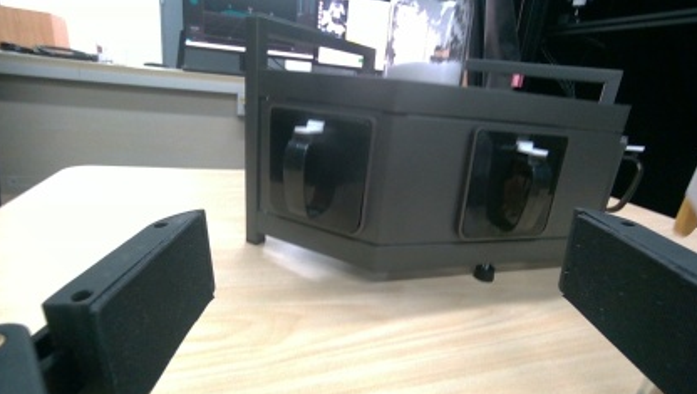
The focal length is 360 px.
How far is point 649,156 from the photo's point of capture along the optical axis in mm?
1231

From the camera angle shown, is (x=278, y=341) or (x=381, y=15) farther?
(x=381, y=15)

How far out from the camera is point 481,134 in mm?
184

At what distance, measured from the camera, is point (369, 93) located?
0.540ft

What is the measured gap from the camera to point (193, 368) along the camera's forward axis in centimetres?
13.4

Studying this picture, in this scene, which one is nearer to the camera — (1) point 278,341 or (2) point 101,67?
(1) point 278,341

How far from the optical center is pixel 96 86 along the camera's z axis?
1325 millimetres

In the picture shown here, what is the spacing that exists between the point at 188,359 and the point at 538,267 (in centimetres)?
22.3

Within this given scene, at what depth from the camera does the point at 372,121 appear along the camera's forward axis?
6.50 inches

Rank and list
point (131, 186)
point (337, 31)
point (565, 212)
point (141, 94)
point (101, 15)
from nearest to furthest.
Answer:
point (565, 212) < point (131, 186) < point (141, 94) < point (337, 31) < point (101, 15)

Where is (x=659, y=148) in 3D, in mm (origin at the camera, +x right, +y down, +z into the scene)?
(1037, -162, 1201)

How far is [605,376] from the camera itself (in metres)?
0.15

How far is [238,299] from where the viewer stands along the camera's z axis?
7.04 inches

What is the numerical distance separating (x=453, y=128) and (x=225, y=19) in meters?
1.81

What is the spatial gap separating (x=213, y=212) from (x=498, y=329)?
21.5 centimetres

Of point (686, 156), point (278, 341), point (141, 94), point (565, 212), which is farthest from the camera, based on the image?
point (141, 94)

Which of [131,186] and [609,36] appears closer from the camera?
[131,186]

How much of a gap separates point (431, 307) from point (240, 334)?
9.6 cm

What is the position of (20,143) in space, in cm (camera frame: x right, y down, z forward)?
(-116.3, -19.0, 129.0)

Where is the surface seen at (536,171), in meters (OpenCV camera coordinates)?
(0.096, -0.013, 0.184)

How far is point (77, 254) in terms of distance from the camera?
203 mm

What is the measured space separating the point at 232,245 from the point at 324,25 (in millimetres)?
1798

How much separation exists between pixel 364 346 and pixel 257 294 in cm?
6.2
